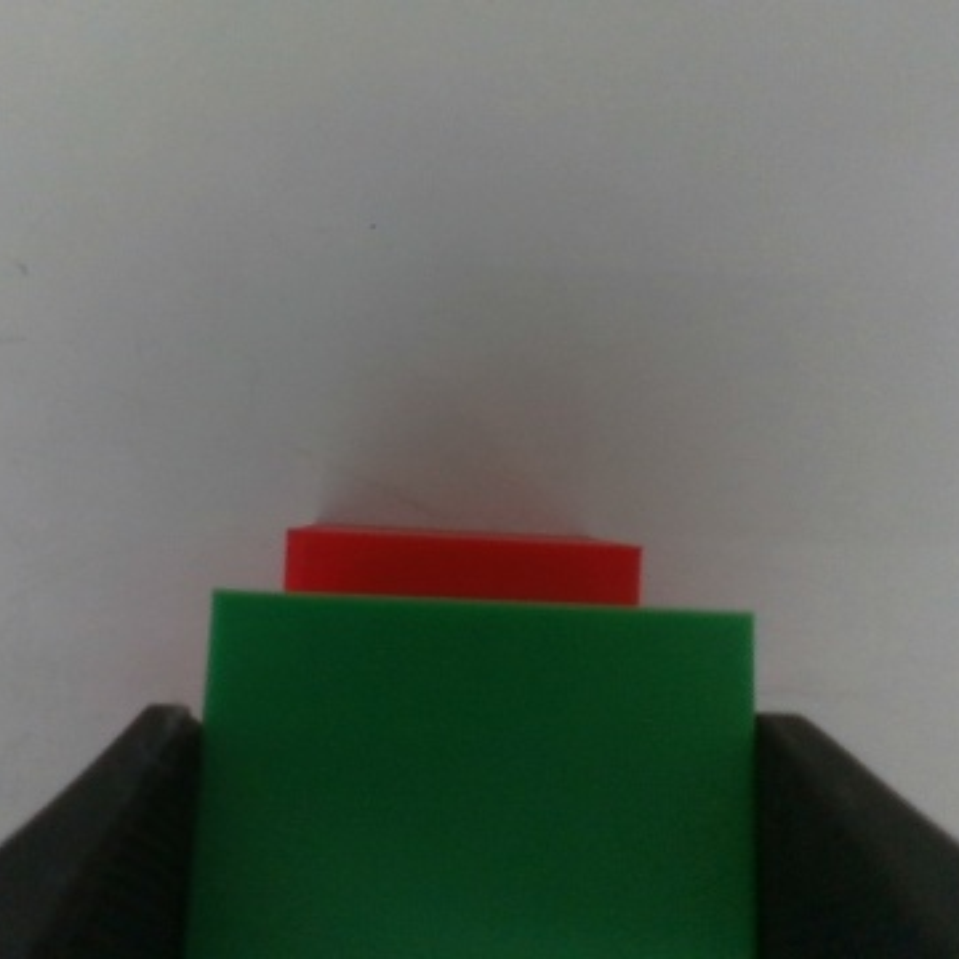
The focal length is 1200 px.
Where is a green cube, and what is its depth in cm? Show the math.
Position in the image: (478, 757)
Opposite edges: (203, 775), (752, 775)
Size in pixels = 752 − 203 = 549 px
True size ≈ 5.1 cm
Distance from the camera = focal length × true size / size in pixels = 1200 × 5.1 / 549 = 11.1 cm
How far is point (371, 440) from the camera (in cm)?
22.2
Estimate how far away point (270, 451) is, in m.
0.22
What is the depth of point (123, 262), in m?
0.22
